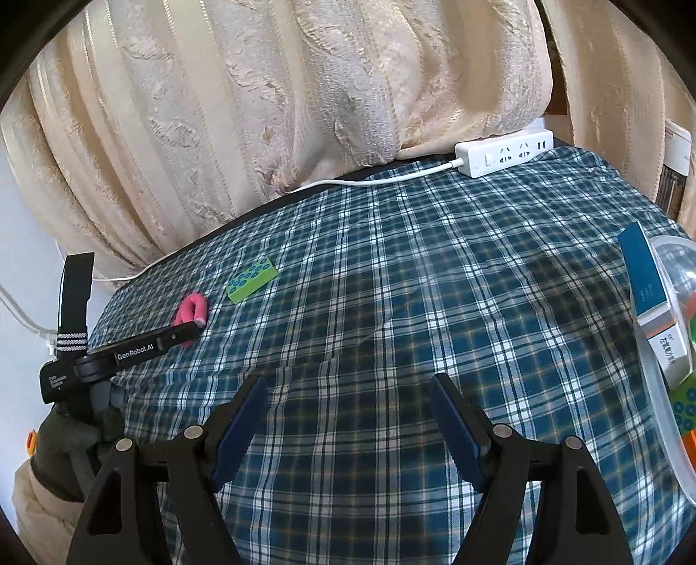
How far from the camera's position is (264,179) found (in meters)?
0.413

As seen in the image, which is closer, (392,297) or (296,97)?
(392,297)

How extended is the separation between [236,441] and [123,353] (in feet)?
0.489

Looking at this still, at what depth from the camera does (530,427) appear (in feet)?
0.359

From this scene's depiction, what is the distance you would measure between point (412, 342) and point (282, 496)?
0.431ft

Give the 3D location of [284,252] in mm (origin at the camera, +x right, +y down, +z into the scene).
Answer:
(-78, -64, 314)

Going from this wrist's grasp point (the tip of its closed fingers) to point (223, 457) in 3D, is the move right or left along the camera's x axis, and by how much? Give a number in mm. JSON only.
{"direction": "left", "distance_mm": 38}

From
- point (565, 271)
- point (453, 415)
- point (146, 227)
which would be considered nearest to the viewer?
point (453, 415)

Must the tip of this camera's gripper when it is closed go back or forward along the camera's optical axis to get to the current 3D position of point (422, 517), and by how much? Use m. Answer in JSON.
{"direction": "back", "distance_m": 0.029}

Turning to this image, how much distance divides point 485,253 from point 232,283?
26.1 centimetres

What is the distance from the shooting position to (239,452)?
2.88 inches

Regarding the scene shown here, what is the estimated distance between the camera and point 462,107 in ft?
0.943

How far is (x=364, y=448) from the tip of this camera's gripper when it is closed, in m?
0.046

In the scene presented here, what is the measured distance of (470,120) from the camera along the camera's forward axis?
0.887 feet

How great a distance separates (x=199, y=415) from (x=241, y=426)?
0.154 m

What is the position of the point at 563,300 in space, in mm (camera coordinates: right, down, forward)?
(152, -4, 146)

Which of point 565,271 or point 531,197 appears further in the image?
point 531,197

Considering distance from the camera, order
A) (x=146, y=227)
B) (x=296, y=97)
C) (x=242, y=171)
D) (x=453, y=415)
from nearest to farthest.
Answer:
(x=453, y=415) < (x=296, y=97) < (x=242, y=171) < (x=146, y=227)

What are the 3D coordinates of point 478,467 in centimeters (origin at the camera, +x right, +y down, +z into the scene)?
(3.8, 4.7, 6.1)

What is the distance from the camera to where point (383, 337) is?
185 mm

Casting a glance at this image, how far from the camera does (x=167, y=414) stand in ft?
0.663

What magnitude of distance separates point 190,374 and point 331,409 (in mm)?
162

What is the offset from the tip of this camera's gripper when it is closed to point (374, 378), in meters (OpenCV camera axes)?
(0.015, 0.010, 0.037)

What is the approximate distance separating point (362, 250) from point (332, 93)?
0.214m

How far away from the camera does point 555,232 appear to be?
187 mm

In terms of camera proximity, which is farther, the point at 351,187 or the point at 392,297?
the point at 351,187

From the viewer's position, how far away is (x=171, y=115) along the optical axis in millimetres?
285
